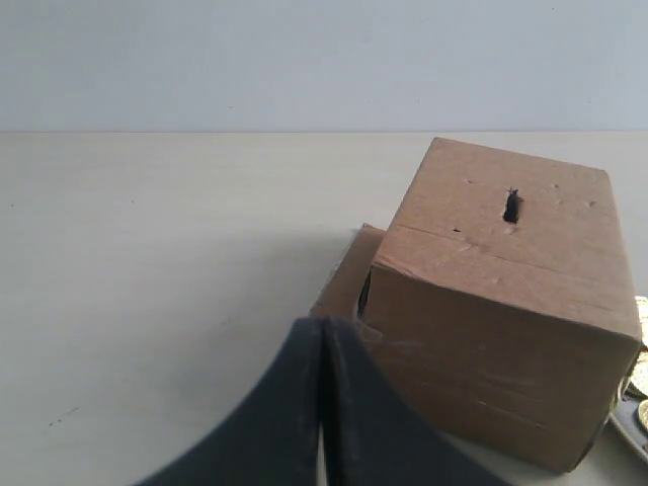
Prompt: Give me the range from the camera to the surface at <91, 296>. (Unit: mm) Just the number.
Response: 396

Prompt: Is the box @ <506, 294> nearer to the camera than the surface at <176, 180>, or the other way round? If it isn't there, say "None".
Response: box @ <506, 294>

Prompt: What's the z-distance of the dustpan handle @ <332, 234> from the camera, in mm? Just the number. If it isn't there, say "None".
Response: None

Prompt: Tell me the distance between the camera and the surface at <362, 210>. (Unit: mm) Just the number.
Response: 521

